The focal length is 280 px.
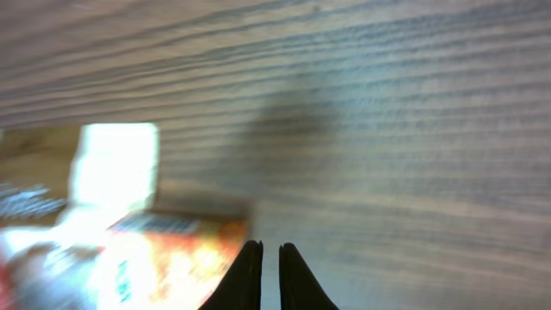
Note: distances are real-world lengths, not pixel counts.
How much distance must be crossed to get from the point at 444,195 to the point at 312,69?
102mm

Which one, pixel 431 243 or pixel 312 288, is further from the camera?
pixel 431 243

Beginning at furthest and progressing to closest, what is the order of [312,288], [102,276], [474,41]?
[102,276], [474,41], [312,288]

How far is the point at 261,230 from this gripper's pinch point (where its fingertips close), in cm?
7.6

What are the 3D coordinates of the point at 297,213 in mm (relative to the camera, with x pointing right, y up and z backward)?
(14, -36, -166)

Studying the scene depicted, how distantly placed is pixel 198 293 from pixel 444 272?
142mm

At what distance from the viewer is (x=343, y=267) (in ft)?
0.540

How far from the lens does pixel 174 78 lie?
0.169 metres

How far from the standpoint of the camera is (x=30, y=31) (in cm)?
17.9

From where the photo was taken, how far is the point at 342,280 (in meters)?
0.165

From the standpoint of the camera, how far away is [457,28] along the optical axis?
14.7 centimetres

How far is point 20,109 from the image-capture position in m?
0.184

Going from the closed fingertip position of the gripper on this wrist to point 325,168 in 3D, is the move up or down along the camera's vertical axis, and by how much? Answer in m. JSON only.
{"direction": "up", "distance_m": 0.026}

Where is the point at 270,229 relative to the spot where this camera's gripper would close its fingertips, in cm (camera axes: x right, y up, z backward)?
(-0.1, -1.1, -7.4)

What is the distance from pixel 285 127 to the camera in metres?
0.162

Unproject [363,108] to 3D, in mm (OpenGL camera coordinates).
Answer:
(51, 26, -156)

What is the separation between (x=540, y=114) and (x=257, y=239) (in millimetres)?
168

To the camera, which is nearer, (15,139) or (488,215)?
(488,215)

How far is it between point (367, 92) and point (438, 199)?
7.2cm

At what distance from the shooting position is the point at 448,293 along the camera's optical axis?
15.8cm

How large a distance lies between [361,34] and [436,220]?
0.367 ft

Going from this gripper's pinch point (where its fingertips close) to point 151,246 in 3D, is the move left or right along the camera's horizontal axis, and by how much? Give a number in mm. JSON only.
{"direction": "left", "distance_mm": 70}

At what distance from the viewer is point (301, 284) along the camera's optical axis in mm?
64

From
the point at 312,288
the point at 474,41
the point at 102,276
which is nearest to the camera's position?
the point at 312,288

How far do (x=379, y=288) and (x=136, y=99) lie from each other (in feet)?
0.610

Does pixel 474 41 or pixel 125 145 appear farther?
pixel 125 145

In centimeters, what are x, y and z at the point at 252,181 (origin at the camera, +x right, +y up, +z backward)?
(-1.2, -1.6, -16.8)
